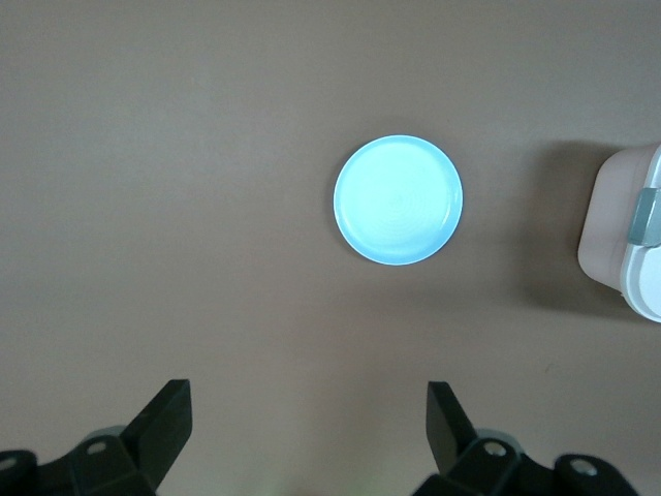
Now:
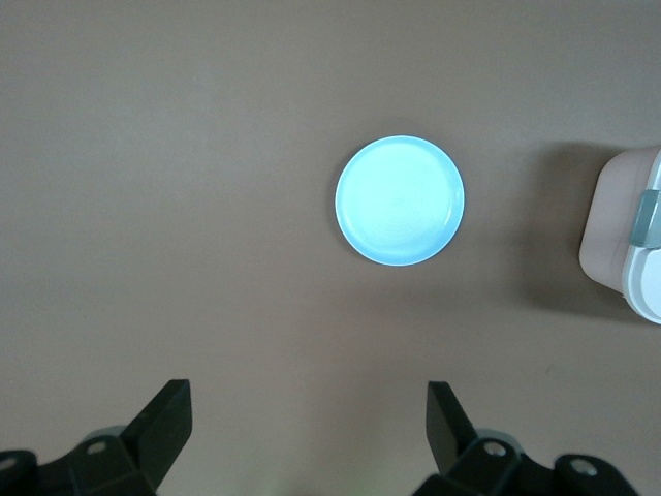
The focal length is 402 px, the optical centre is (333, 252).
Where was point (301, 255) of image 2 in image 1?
[299, 255]
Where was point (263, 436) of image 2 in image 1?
[263, 436]
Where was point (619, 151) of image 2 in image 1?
[617, 149]
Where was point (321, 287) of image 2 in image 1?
[320, 287]
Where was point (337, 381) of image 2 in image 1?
[336, 381]
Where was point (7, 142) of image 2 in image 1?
[6, 143]
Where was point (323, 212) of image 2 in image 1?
[322, 211]
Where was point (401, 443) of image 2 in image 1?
[400, 443]
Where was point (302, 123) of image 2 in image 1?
[300, 123]
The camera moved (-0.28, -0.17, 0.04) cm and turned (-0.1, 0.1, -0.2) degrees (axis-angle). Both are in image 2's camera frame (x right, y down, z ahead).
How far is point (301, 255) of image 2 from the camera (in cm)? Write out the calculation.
Same point in image 1: (299, 255)
Lens distortion: small
Corrected for the turn = (299, 255) rotated by (0.1, -0.1, 0.2) degrees = (298, 254)
Disparity in x = 298 - 301 = -3 px, too small to triangulate
Estimated depth ≈ 60.2 cm
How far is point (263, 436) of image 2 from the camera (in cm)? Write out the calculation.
Same point in image 1: (263, 436)
Lens distortion: small
Corrected for the turn = (263, 436) rotated by (0.1, -0.1, 0.2) degrees = (262, 435)
Disparity in x = 262 - 263 = -1 px, too small to triangulate
Estimated depth ≈ 65.1 cm
